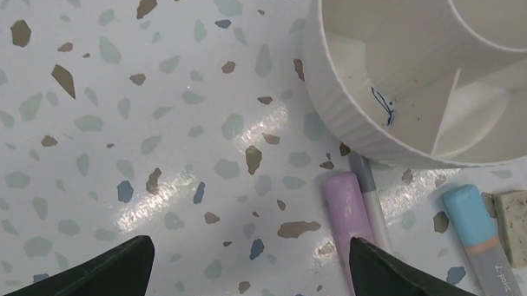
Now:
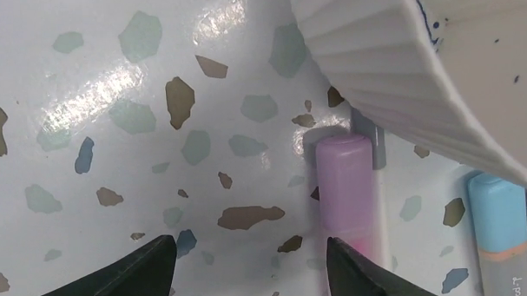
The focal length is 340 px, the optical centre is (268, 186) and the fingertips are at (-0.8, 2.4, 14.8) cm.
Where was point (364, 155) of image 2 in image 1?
[353, 184]
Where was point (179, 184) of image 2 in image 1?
[253, 208]
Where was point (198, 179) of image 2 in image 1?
[264, 204]
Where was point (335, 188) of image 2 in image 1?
[340, 207]
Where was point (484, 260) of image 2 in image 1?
[470, 255]
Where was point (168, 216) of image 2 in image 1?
[246, 229]
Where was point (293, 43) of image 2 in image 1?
[315, 122]
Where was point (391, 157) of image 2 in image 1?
[385, 185]
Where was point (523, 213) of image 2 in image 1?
[487, 214]
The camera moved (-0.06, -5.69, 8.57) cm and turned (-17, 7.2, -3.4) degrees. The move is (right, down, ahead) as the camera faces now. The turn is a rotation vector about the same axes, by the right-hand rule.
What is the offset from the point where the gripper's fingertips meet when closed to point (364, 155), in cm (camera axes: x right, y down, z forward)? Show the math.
Same point in image 1: (353, 184)
Lens distortion: small
Corrected for the turn = (353, 184) rotated by (17, -7.2, 3.4) degrees = (314, 85)
Disparity in y = 85 - 155 = -70 px
Pixels from centre = 85 - 186 = -101 px
Depth = (focal length × move down - pixels from centre × move ahead) / disparity = (340 × (-5.69) - (-101) × 8.57) / (-70) = (-1934.6 - (-865.57)) / (-70) = -1069.03 / (-70) = 15.3 cm
Right of the camera = (x - centre x) × depth / focal length = (364 - 268) × 15.3 / 340 = 4.3 cm
Down from the camera = (y - centre y) × depth / focal length = (155 - 186) × 15.3 / 340 = -1.4 cm
From the fingertips = (right, down, depth) - fingertips = (4.3, -1.4, 15.3) - (-0.8, 2.4, 14.8) = (5.1, -3.8, 0.5) cm
Between the fingers? no
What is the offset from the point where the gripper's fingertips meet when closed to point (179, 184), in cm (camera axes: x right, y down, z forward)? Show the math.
Same point in image 1: (253, 208)
Lens distortion: small
Corrected for the turn = (253, 208) rotated by (17, -7.2, 3.4) degrees = (210, 103)
Disparity in y = 103 - 184 = -81 px
Pixels from centre = 103 - 186 = -83 px
Depth = (focal length × move down - pixels from centre × move ahead) / disparity = (340 × (-5.69) - (-83) × 8.57) / (-81) = (-1934.6 - (-711.31)) / (-81) = -1223.29 / (-81) = 15.1 cm
Right of the camera = (x - centre x) × depth / focal length = (179 - 268) × 15.1 / 340 = -4.0 cm
Down from the camera = (y - centre y) × depth / focal length = (184 - 186) × 15.1 / 340 = -0.1 cm
From the fingertips = (right, down, depth) - fingertips = (-4.0, -0.1, 15.1) - (-0.8, 2.4, 14.8) = (-3.2, -2.5, 0.3) cm
Between the fingers? no
